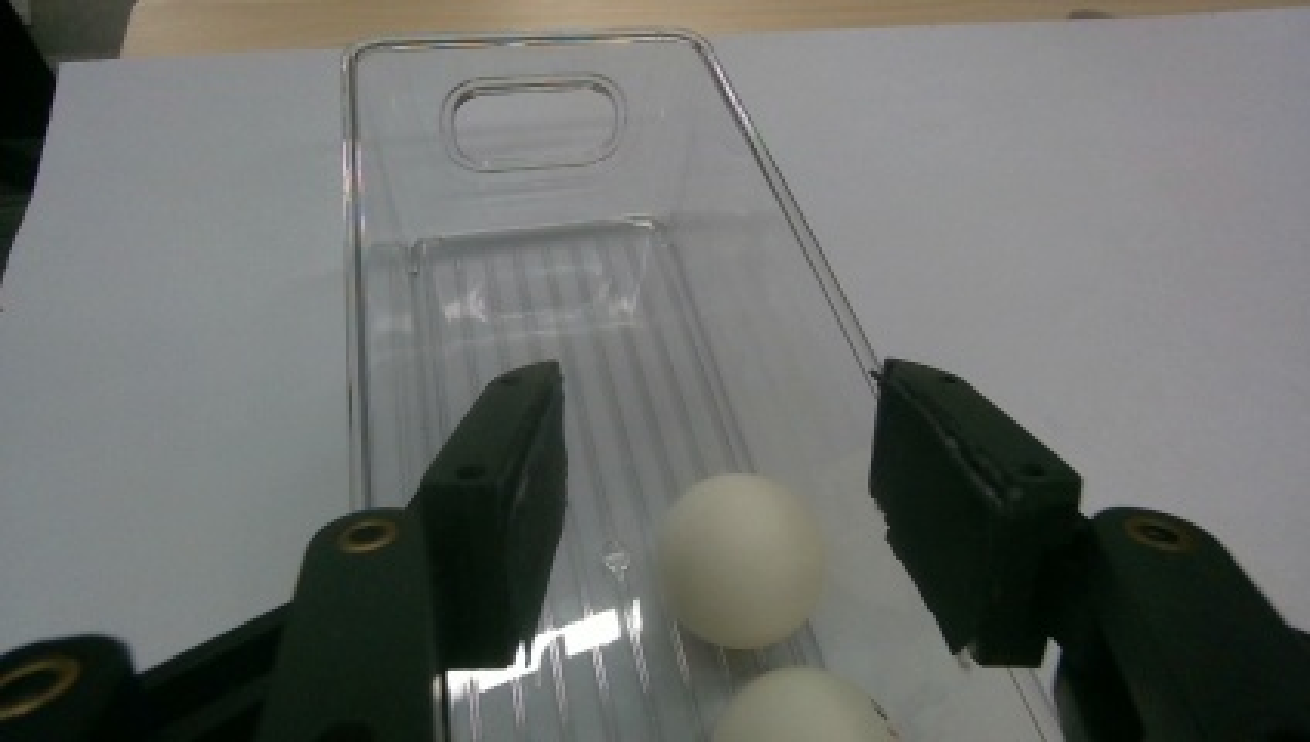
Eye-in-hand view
(1) Does a 0.078 meters opening suffice to grasp the white ball located at column 739, row 533 across its width?
A. No
B. Yes
Solution: B.
(2) What's the distance to the oval handle cutout located at column 548, row 119 from the camera position?
A. 0.132 meters
B. 0.374 meters
C. 0.222 meters
Solution: C.
(3) Tell me the distance between the camera and the tray located at column 579, row 233.
A. 0.396 meters
B. 0.246 meters
C. 0.153 meters
D. 0.095 meters
Solution: B.
